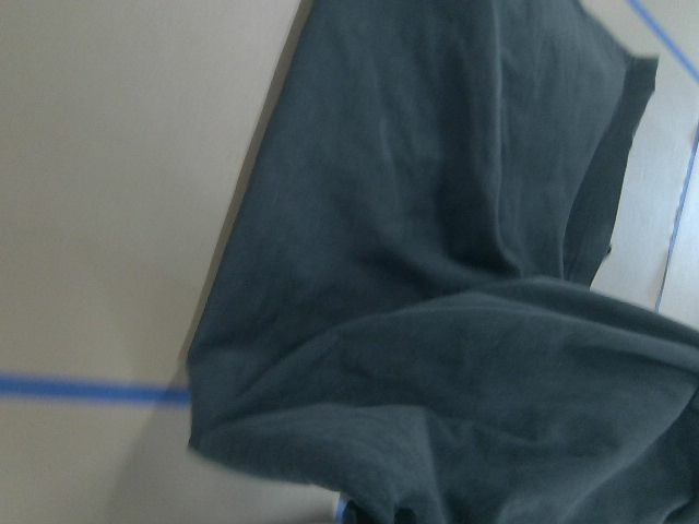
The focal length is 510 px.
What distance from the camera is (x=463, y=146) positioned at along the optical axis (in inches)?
13.64

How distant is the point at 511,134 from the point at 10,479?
37.7cm

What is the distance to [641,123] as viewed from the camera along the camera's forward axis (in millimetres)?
508

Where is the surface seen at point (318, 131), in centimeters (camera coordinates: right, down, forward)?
(-1.8, -7.7, 29.5)

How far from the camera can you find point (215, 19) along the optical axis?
10.18 inches

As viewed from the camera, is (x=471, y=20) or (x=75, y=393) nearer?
(x=75, y=393)

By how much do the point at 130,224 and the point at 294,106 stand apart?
11.0cm

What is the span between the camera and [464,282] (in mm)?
354

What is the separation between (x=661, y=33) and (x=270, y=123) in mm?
450

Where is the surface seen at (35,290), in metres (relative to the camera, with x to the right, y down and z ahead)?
(-0.145, 0.012, 0.233)

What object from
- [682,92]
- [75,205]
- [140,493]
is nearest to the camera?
[75,205]

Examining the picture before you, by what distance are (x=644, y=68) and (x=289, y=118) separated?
39.8 cm

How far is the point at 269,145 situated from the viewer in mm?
281

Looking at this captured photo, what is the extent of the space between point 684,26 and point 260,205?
0.521m

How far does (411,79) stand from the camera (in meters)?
0.327

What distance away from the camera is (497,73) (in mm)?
355

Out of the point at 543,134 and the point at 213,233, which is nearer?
the point at 213,233

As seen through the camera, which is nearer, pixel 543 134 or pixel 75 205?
pixel 75 205

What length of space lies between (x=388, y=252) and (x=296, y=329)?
7.7 centimetres

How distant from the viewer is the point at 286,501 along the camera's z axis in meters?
0.325

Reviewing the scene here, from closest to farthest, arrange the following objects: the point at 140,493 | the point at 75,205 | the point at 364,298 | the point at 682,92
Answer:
the point at 75,205, the point at 140,493, the point at 364,298, the point at 682,92

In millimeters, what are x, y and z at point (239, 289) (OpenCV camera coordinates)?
(-61, 14, 282)

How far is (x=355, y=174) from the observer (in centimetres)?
30.8
